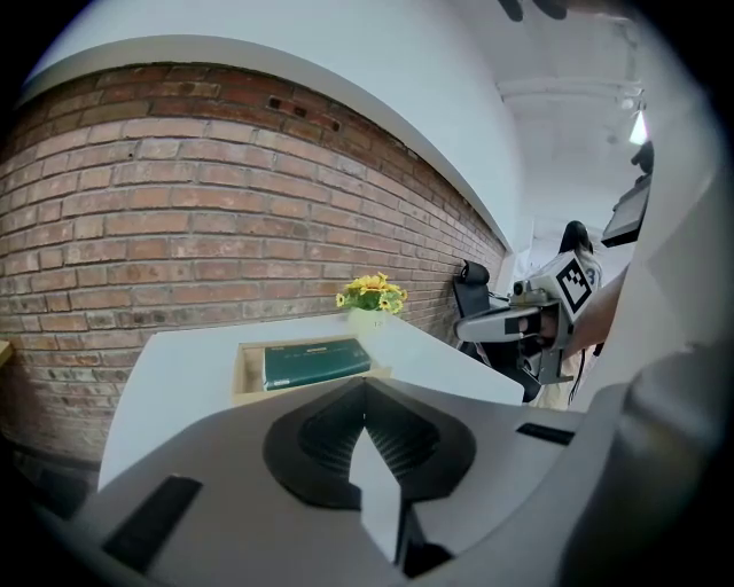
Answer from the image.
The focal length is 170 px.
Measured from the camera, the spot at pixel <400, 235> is 72.1 cm away.
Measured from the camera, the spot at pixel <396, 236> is 70.7 cm away.
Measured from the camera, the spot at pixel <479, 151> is 73.2 cm away.
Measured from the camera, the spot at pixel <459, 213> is 100.3 cm away.
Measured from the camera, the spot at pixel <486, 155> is 79.9 cm away.
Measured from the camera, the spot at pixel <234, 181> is 31.6 cm away.
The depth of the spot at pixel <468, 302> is 107.8 cm.
